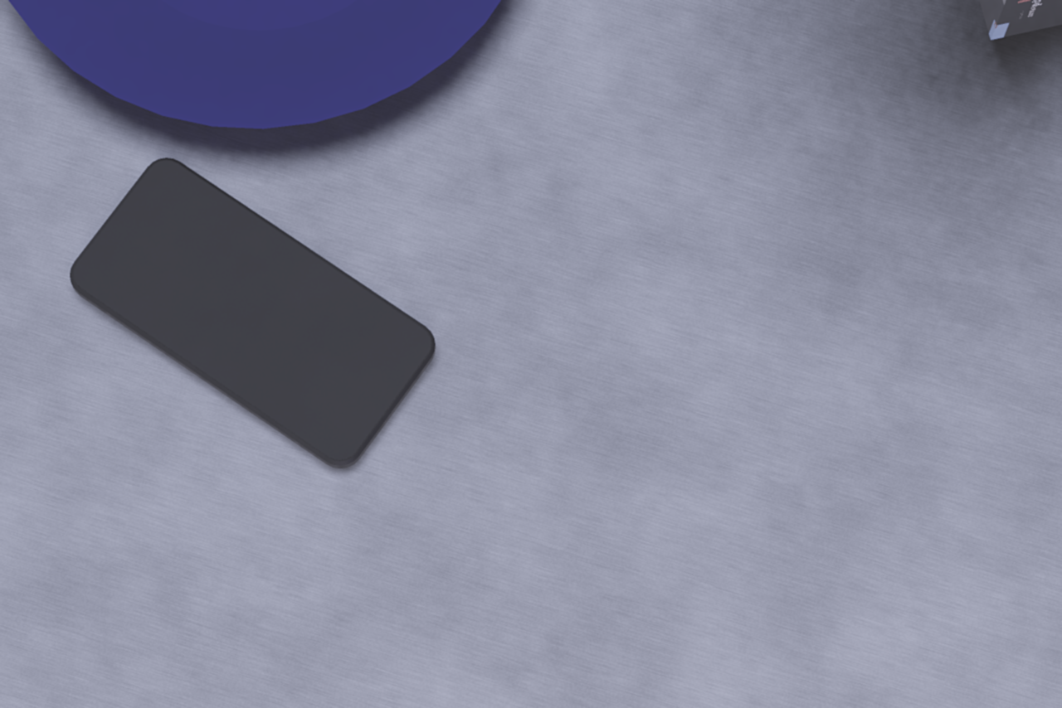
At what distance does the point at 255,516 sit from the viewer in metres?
1.39

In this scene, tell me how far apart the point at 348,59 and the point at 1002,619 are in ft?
1.24

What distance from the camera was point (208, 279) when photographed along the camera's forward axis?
140.8 cm

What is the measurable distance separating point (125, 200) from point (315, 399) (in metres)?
0.12

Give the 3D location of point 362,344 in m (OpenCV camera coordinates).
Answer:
(-0.073, -0.004, 1.400)

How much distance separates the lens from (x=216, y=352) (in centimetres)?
139.8

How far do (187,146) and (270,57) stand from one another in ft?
0.18

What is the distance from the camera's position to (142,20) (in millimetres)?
1441

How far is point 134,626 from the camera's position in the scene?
1.37 m

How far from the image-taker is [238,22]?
56.91 inches

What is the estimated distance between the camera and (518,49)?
144.7cm

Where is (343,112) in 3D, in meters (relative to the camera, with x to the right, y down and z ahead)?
(-0.082, -0.106, 1.412)

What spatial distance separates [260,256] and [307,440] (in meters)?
0.09

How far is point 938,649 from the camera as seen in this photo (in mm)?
1373

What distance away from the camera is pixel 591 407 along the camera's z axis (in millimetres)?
1401

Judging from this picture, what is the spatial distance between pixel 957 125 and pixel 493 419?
247 mm

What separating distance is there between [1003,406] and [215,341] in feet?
1.13

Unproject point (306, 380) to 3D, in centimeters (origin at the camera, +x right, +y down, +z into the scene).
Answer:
(-9.7, 1.1, 139.5)
